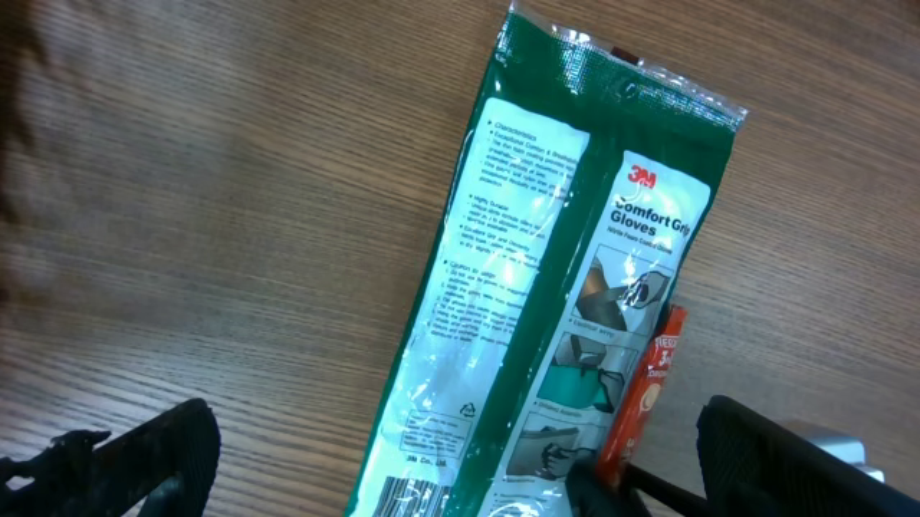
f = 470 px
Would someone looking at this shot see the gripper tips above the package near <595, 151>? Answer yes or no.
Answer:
no
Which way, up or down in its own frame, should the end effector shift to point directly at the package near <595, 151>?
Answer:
up
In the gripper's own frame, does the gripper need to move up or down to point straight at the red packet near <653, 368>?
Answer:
down
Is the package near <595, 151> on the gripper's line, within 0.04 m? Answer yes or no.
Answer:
no
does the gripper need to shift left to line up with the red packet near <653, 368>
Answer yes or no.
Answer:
no
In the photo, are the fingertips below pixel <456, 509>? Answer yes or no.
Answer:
no
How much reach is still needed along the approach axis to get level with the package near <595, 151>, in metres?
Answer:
0.153
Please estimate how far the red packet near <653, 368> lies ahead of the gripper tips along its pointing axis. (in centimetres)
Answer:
12.7
